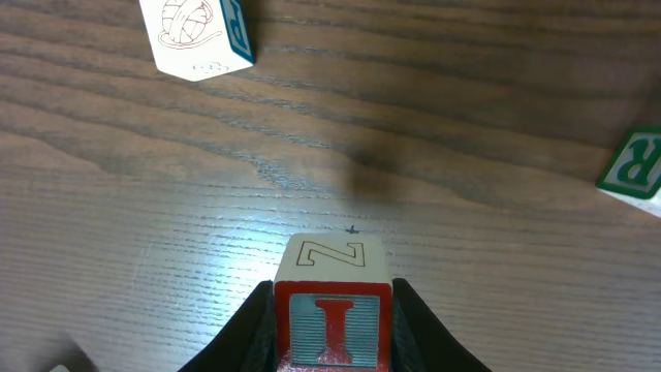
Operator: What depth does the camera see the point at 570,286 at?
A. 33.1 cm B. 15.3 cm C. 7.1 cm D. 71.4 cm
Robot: B
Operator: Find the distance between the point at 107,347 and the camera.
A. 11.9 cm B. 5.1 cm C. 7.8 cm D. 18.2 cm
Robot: D
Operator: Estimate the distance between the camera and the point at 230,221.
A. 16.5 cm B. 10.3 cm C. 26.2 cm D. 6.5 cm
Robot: A
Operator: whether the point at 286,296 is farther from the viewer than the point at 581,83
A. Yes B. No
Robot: B
